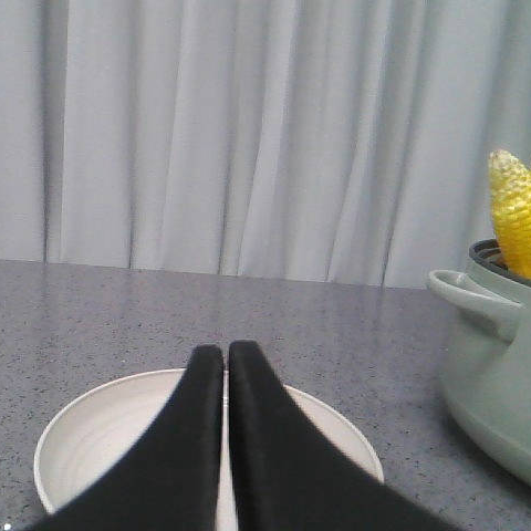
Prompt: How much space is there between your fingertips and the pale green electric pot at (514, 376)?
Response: 0.276 m

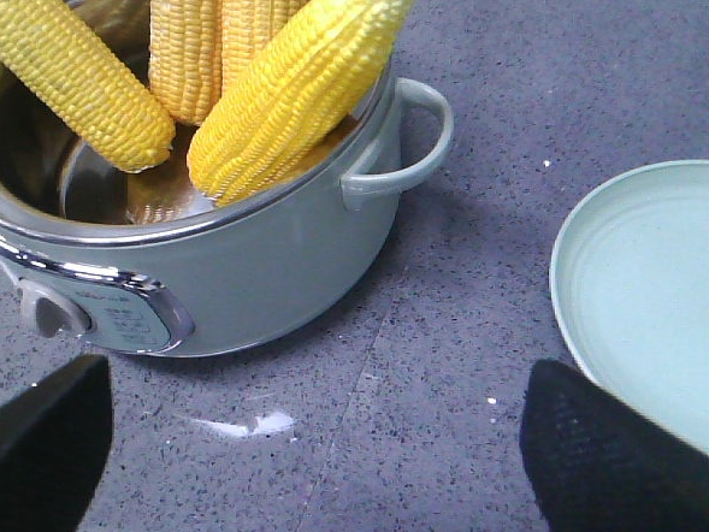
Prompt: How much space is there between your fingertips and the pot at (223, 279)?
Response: 0.156 m

